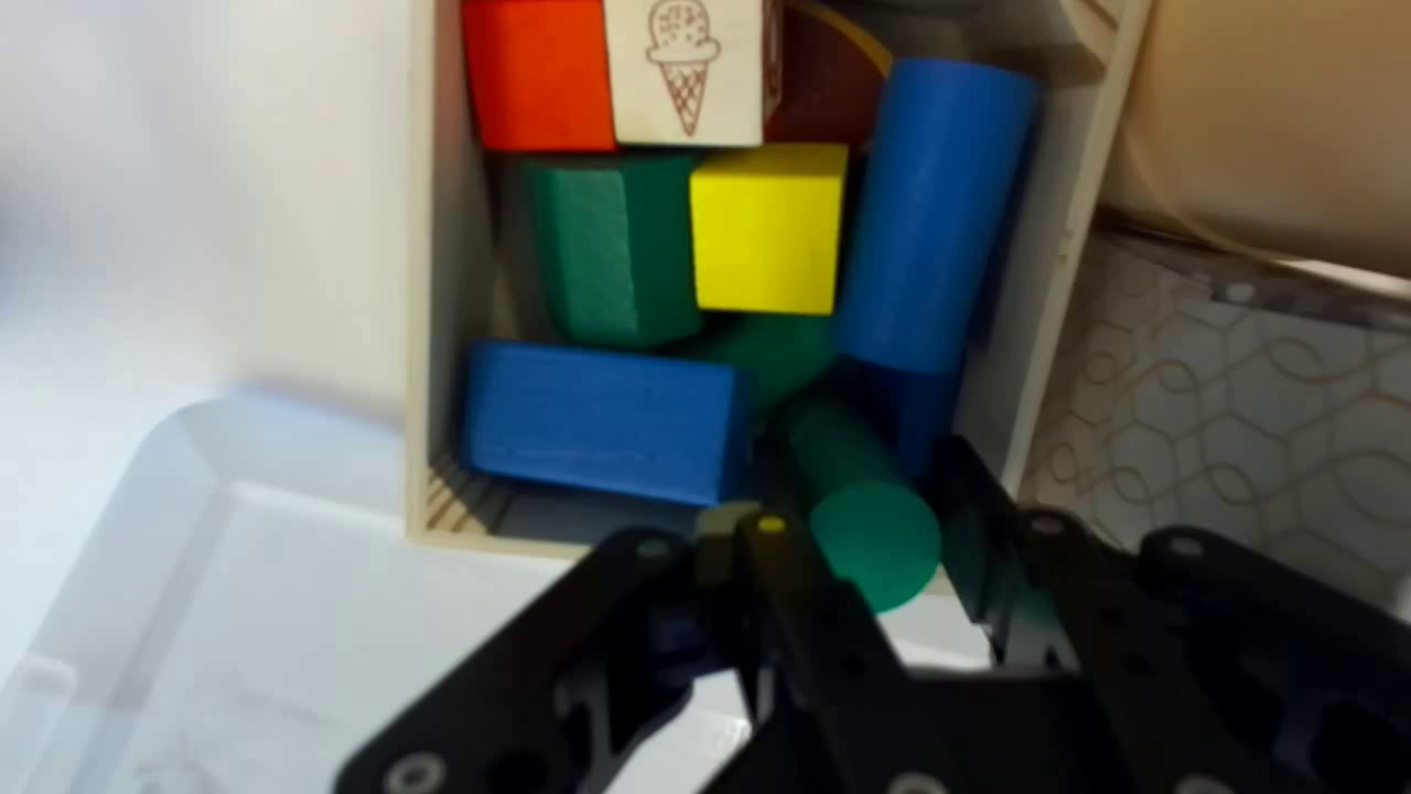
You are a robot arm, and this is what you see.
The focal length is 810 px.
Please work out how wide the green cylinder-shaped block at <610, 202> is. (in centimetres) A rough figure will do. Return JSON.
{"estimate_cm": 3}
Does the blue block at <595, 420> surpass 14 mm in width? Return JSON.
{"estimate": true}
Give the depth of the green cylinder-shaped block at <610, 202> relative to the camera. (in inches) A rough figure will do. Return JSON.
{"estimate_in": 6}
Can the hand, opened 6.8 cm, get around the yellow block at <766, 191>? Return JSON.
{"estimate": true}
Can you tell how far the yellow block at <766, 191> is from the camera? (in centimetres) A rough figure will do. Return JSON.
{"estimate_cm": 16}
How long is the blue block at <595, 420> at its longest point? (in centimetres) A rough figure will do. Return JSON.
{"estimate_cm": 6}
